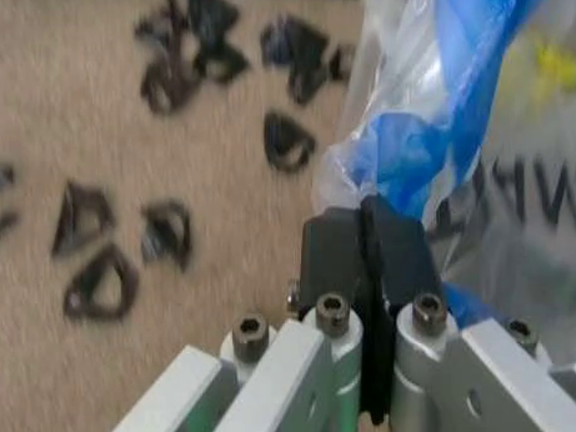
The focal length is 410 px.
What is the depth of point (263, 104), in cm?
48.8
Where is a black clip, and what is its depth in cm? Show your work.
Location: (79, 304)
Opposite edges: (81, 270), (124, 313)
Apparent span = √((124 - 81)² + (313 - 270)²) = 61 px
Actual span ≈ 5.5 cm
Distance = focal length × actual span / apparent span = 410 × 5.5 / 61 = 37.0 cm
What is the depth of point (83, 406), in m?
0.351
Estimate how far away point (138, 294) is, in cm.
39.2
